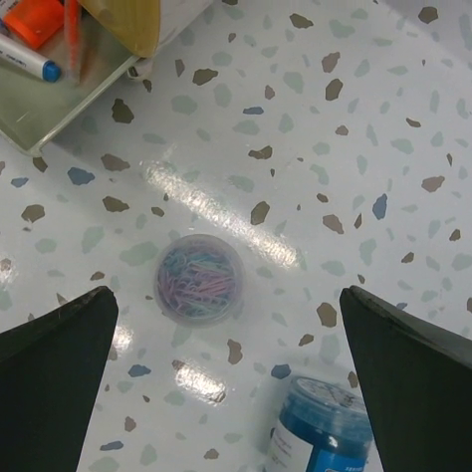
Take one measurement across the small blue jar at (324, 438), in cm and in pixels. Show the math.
True span ≈ 6.1 cm
Endpoints: (277, 425), (368, 451)
Apparent span = sqrt((368 - 277)^2 + (451 - 425)^2) = 95 px
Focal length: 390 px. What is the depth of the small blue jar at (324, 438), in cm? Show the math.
Depth = focal length * true span / apparent span = 390 * 6.1 / 95 = 25.0 cm
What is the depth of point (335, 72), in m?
0.317
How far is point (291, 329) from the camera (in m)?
0.309
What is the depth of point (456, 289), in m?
0.333
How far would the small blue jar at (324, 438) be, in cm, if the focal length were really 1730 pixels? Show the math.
Depth = focal length * true span / apparent span = 1730 * 6.1 / 95 = 111.1 cm
